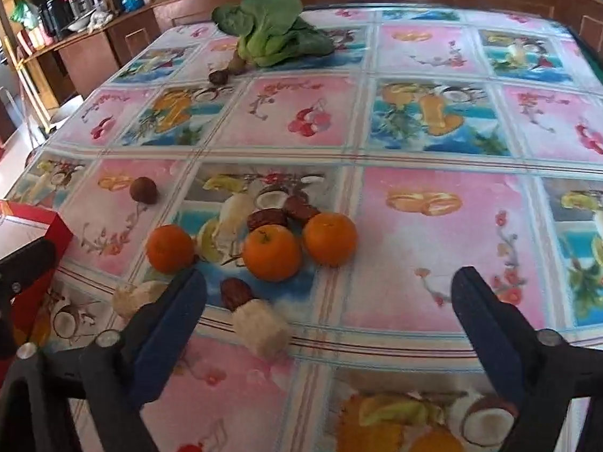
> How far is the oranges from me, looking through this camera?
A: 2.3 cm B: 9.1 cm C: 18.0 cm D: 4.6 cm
C
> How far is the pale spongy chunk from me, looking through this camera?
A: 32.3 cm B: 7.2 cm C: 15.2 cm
C
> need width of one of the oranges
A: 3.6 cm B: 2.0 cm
A
